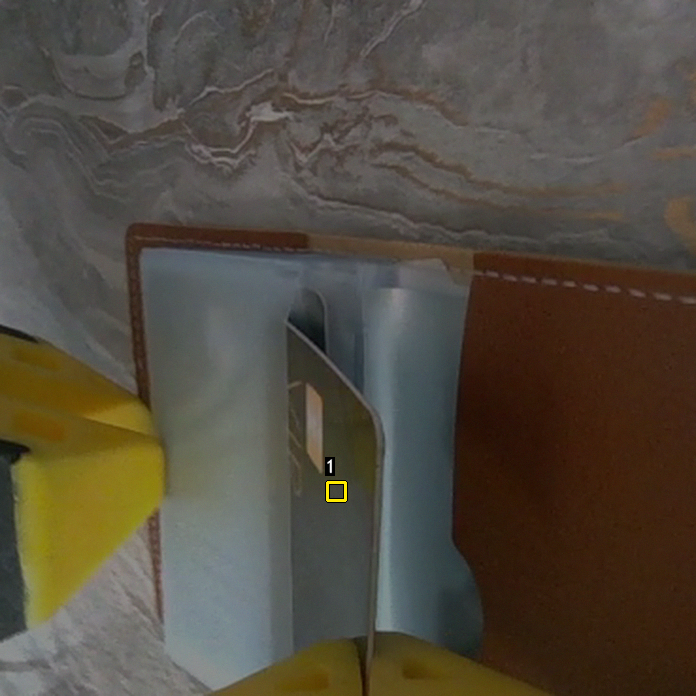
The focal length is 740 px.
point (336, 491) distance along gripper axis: 2.7 centimeters
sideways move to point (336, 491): left: 0.4 centimeters
